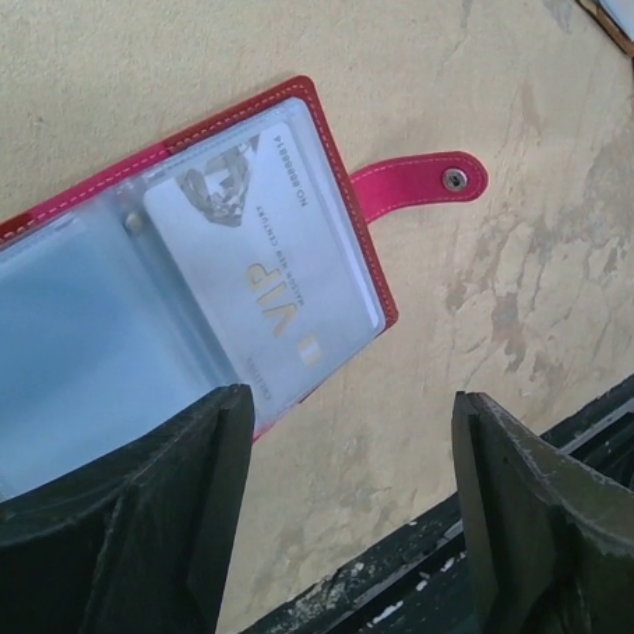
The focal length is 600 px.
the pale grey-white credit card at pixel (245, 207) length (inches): 3.6
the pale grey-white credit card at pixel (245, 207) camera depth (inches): 7.5
